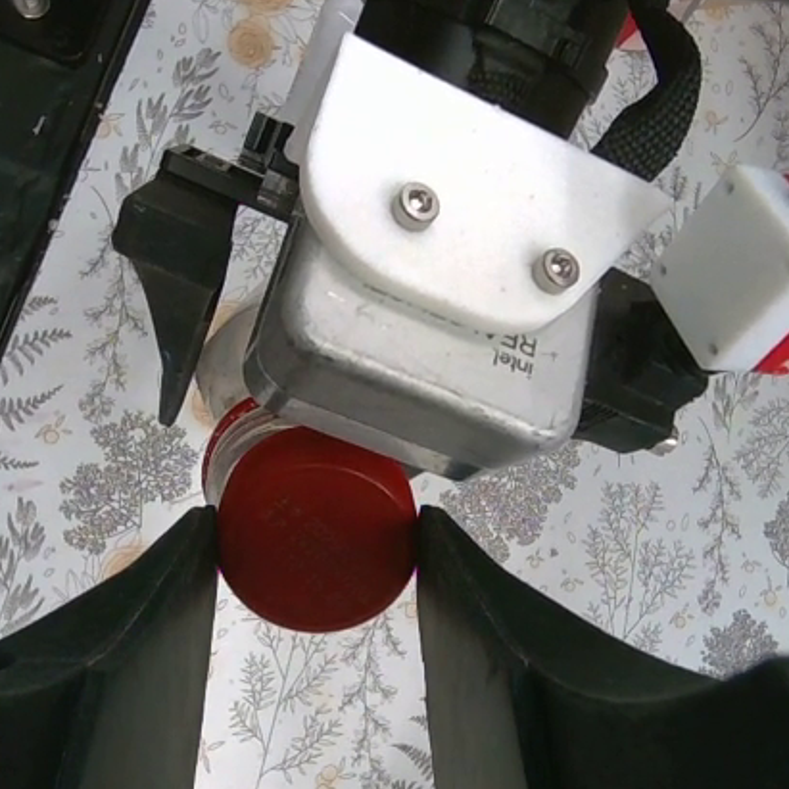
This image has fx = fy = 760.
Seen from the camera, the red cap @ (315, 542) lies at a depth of 14.1 cm.
